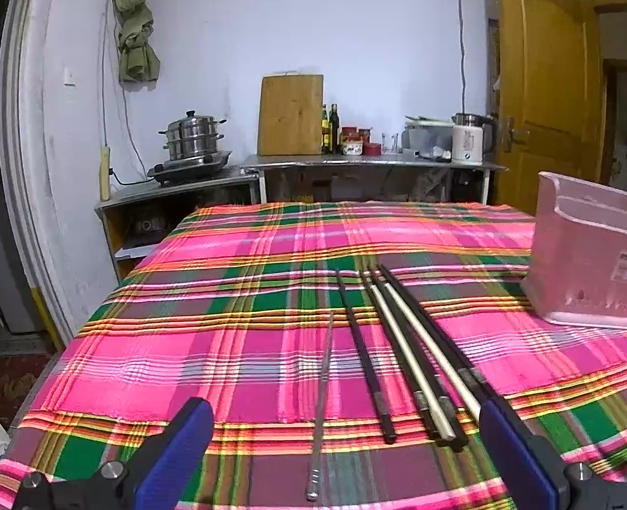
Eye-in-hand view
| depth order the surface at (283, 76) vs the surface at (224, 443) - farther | The surface at (283, 76) |
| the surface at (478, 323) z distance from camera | 10.6 inches |
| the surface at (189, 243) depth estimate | 20.4 inches |
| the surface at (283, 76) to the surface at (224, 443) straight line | 66.7 inches |
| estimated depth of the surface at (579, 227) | 8.9 inches |
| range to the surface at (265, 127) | 62.9 inches |
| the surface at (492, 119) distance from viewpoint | 49.3 inches |
